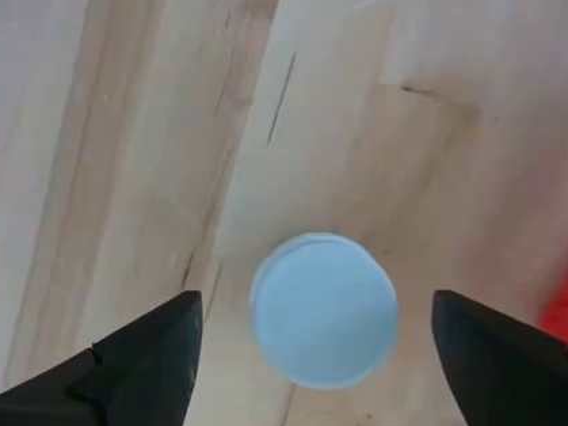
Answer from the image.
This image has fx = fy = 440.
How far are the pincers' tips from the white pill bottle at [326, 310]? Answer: 0.5 centimetres
